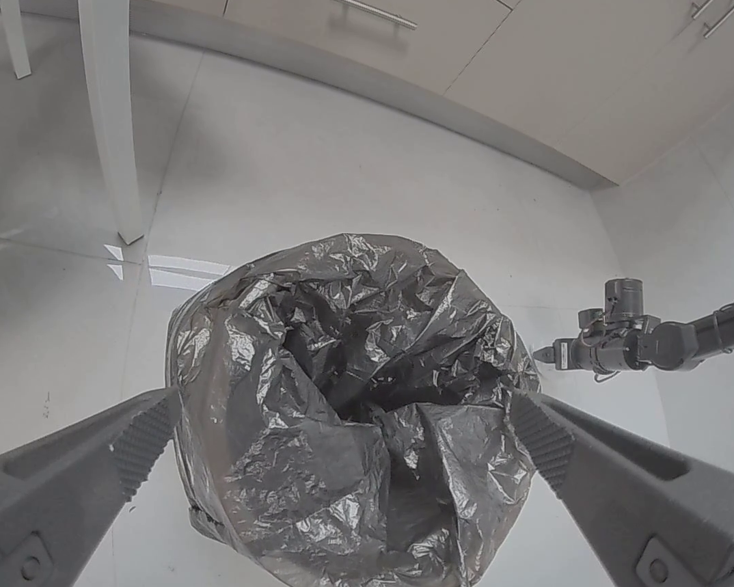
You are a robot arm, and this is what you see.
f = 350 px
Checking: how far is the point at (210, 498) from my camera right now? Looks like 6.3 inches.
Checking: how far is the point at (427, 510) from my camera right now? Looks like 8.3 inches.
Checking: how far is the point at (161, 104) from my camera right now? Looks like 18.1 inches.
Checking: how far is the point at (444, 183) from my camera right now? Looks like 28.5 inches.
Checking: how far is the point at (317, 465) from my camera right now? Looks like 6.6 inches.
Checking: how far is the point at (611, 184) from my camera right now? Looks like 41.3 inches.
